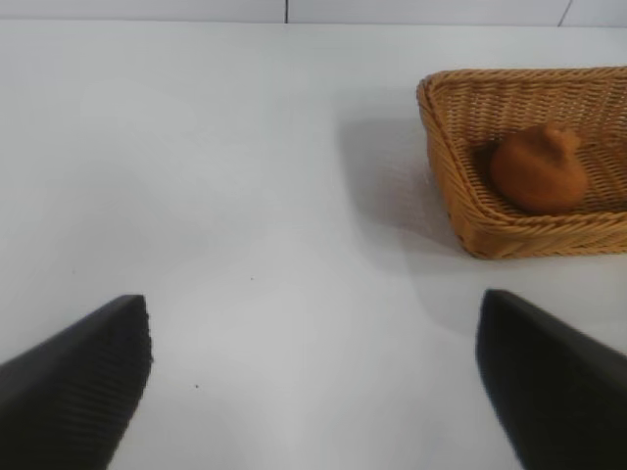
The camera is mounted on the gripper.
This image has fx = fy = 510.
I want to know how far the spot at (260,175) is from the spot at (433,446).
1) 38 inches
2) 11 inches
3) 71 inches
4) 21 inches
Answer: 2
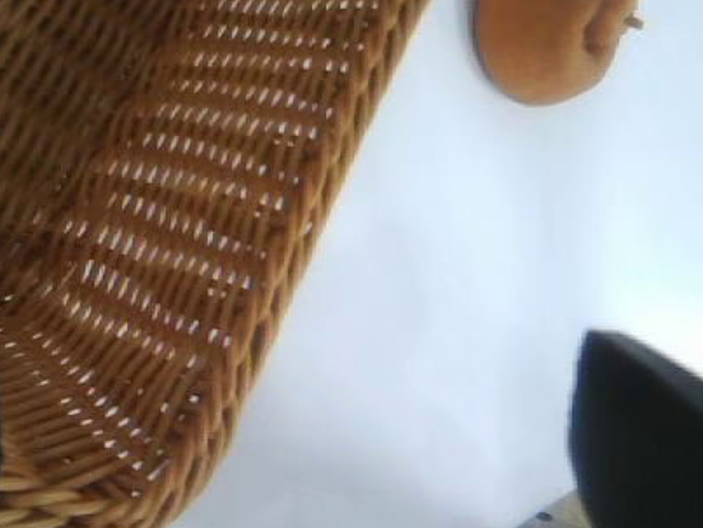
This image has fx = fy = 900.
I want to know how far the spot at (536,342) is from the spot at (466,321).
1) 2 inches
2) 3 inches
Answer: 2
